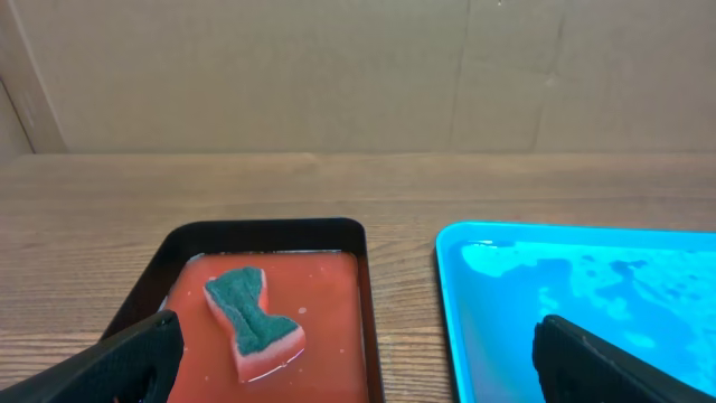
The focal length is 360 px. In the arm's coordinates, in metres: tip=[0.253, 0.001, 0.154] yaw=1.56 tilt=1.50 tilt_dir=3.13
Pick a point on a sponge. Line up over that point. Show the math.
Sponge: at (266, 337)
Where the gripper would land: below the picture
Error right in the picture ≈ -0.062 m
Error up in the picture ≈ 0.106 m
Picture right, in the arm's axes = (cos(yaw), sin(yaw)) = (cos(1.56), sin(1.56)) = (0.011, 1.000)
Picture up, in the arm's axes = (-sin(yaw), cos(yaw)) = (-1.000, 0.011)
Move = error right × picture right + error up × picture up = -0.062 × (0.011, 1.000) + 0.106 × (-1.000, 0.011) = (-0.107, -0.061) m
Target = tip + move = (0.253, 0.001) + (-0.107, -0.061) = (0.146, -0.060) m
Distance to move = √((-0.107)² + (-0.061)²) = 0.123 m
Already lined up (within 0.02 m)? 0.123 ≥ 0.02, so no
